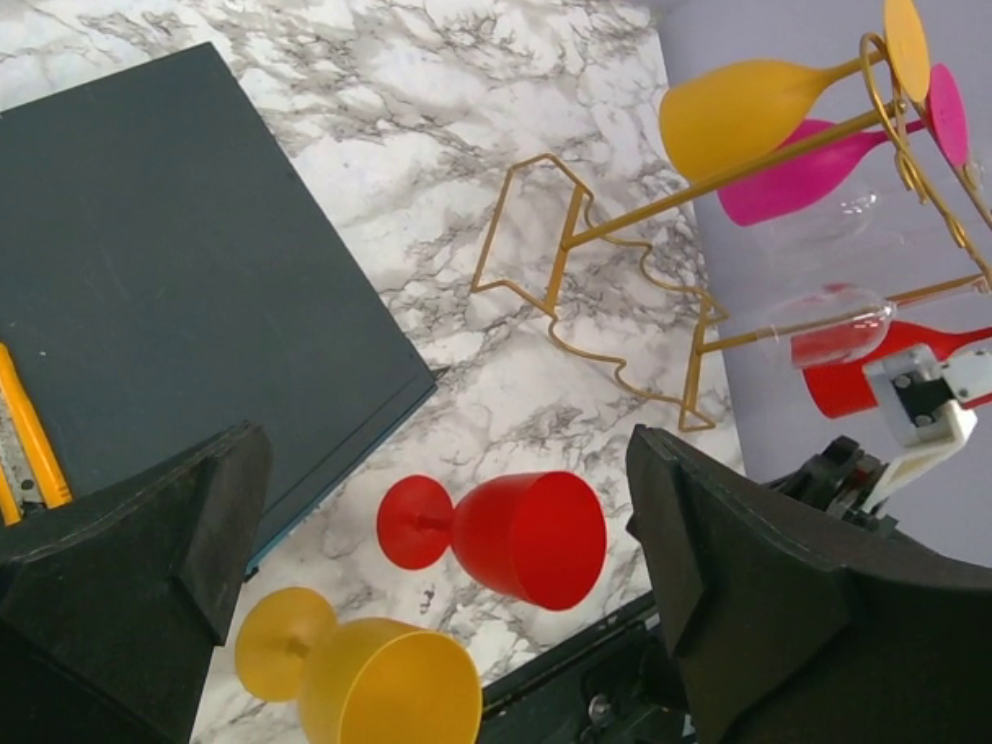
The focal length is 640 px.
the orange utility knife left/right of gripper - left
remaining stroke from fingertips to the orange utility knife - 85 millimetres
